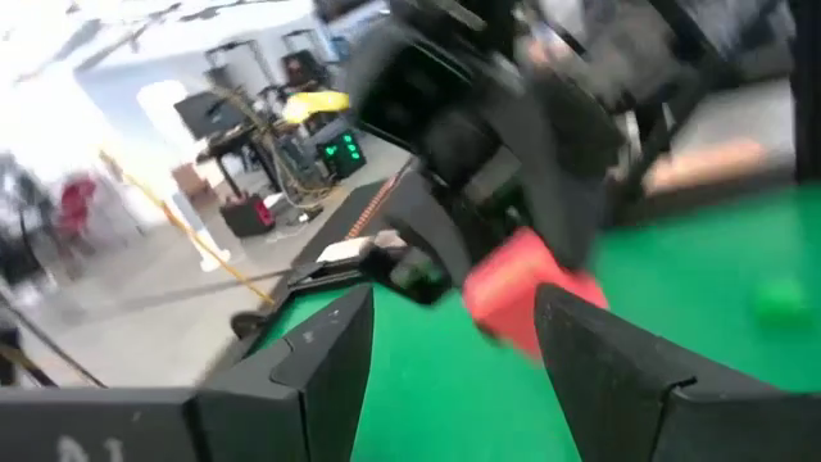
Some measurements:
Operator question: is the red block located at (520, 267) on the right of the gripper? Yep.
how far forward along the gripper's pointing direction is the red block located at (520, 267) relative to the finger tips 2.4 cm.
